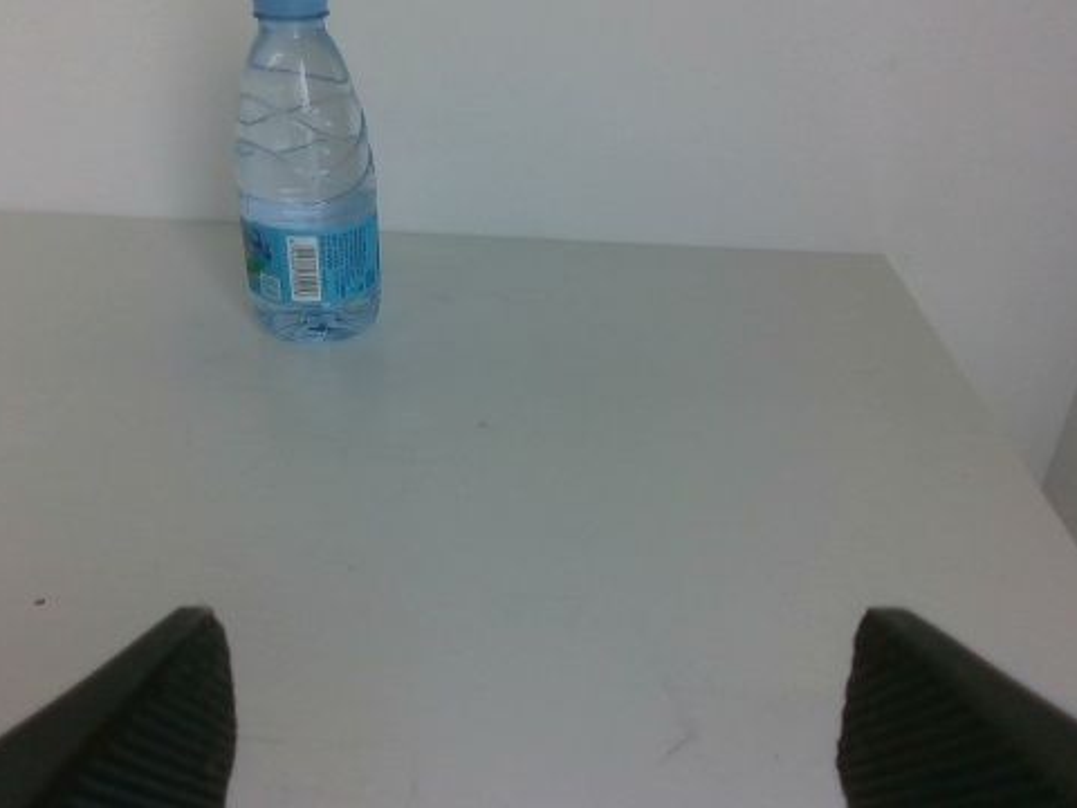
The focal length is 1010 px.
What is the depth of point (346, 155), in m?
0.486
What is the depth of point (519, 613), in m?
0.350
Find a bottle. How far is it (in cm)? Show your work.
Pixel: (304, 149)
Edges: (239, 175), (373, 164)
Size in the image = √((373 − 239)² + (175 − 164)²) = 134 px
True size ≈ 6.5 cm
Depth = focal length × true size ÷ size in the image = 1010 × 6.5 ÷ 134 = 49.0 cm
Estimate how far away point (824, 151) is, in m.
0.606
